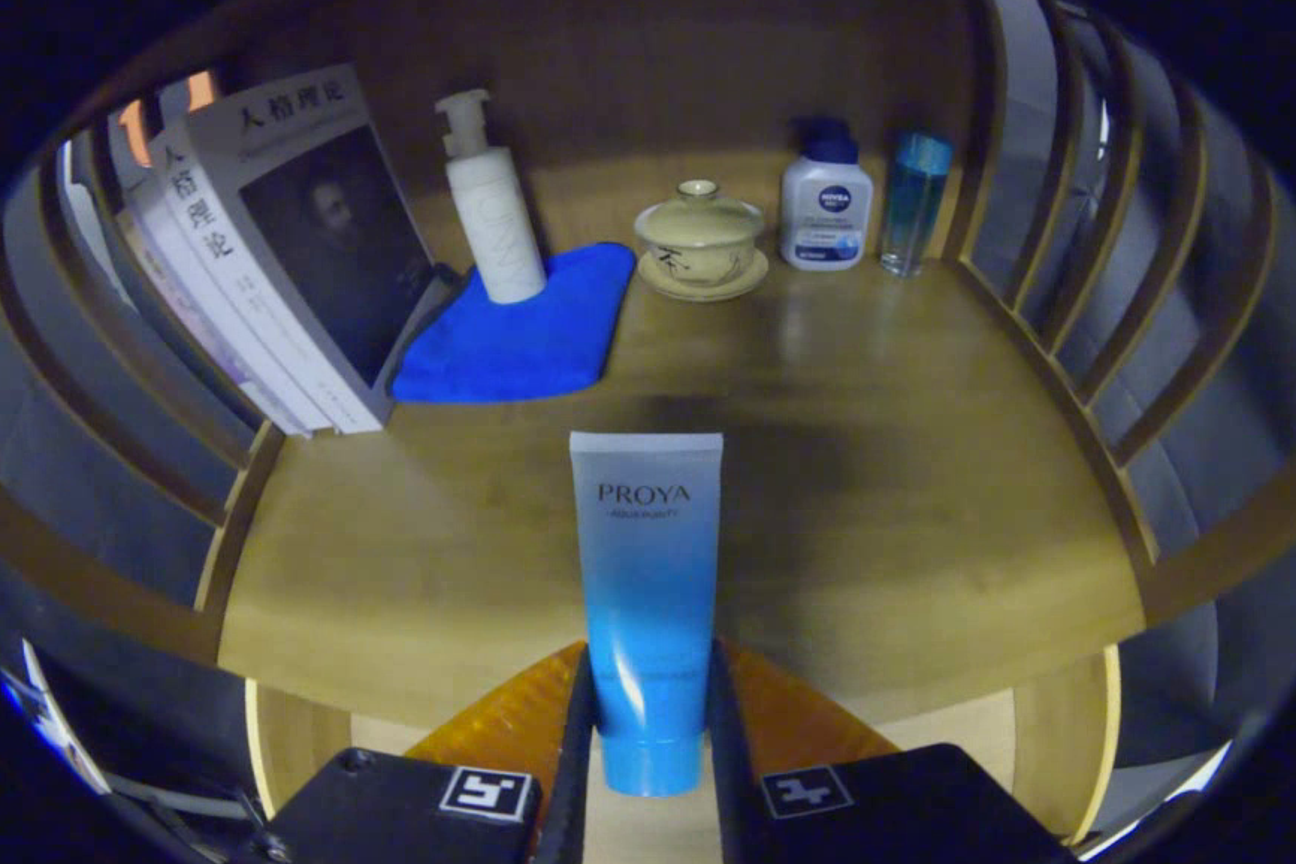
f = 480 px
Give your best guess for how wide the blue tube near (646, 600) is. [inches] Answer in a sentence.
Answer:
The span of the blue tube near (646, 600) from edge to edge is 1.4 inches.
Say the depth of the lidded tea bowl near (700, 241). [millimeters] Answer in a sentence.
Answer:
Relative to the camera, the lidded tea bowl near (700, 241) sits at a depth of 258 millimeters.
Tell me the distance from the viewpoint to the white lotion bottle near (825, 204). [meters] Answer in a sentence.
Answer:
Measured from the camera, the white lotion bottle near (825, 204) is 0.254 meters away.
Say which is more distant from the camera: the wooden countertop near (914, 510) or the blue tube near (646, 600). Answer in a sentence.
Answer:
Depth comparison of the wooden countertop near (914, 510) and the blue tube near (646, 600): the farther is the wooden countertop.
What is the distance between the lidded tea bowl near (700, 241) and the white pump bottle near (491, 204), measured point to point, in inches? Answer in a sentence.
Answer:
The actual distance between the lidded tea bowl near (700, 241) and the white pump bottle near (491, 204) is close to 5.2 inches.
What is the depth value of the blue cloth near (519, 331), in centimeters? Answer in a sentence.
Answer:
The distance between the lens and the blue cloth near (519, 331) is 28.5 centimeters.
